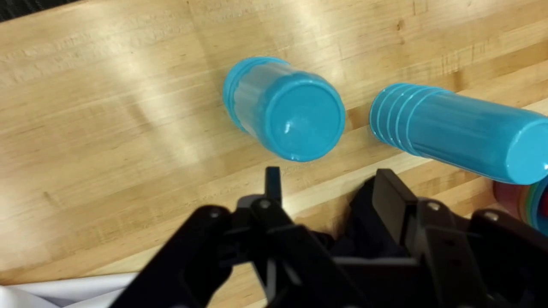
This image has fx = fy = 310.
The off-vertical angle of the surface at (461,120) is 5 deg.
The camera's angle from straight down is 21 deg.
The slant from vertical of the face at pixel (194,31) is 90 deg.
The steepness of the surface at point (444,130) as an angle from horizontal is 86 deg.
